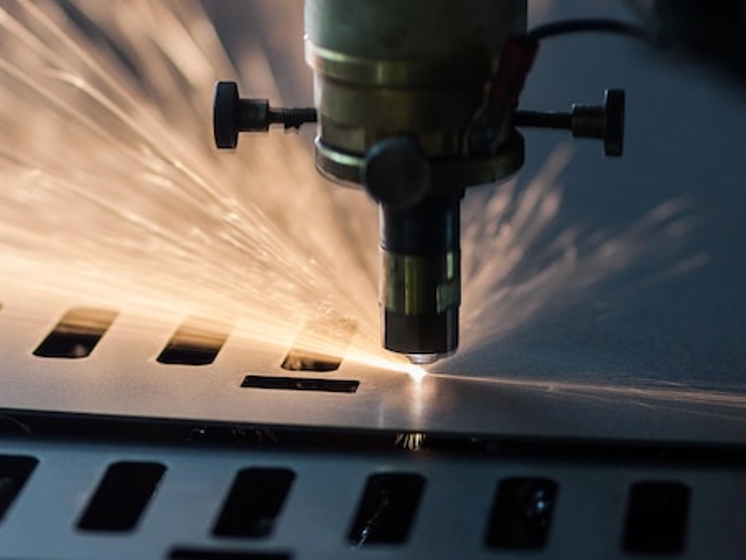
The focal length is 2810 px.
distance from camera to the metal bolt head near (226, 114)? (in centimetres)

about 72 centimetres

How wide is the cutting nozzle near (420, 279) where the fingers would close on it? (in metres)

about 0.02 metres

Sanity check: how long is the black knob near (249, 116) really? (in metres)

about 0.03 metres

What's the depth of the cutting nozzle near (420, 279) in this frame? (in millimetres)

about 724 millimetres

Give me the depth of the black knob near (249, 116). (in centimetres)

about 73 centimetres

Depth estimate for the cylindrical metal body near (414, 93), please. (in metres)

about 0.68 metres

